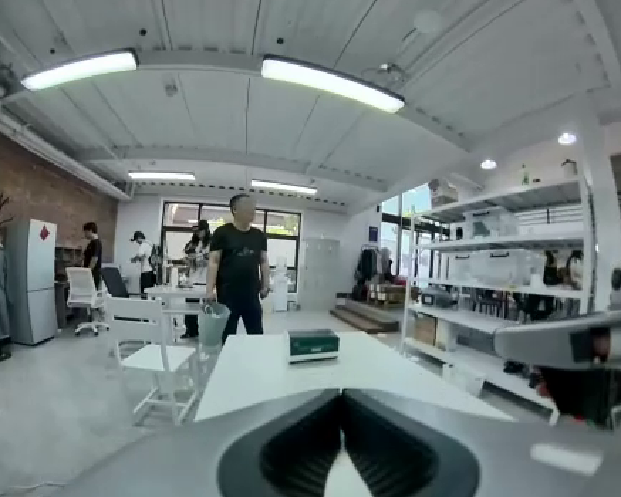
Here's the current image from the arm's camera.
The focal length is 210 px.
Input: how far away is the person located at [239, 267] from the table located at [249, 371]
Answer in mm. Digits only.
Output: 1242
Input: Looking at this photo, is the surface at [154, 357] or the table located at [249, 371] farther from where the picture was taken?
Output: surface at [154, 357]
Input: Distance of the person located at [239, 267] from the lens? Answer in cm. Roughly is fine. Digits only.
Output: 167
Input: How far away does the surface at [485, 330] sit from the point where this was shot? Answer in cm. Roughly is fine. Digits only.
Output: 139
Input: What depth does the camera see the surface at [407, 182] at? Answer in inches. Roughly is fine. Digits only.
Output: 133
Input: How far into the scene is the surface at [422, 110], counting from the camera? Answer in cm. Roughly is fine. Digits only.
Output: 199
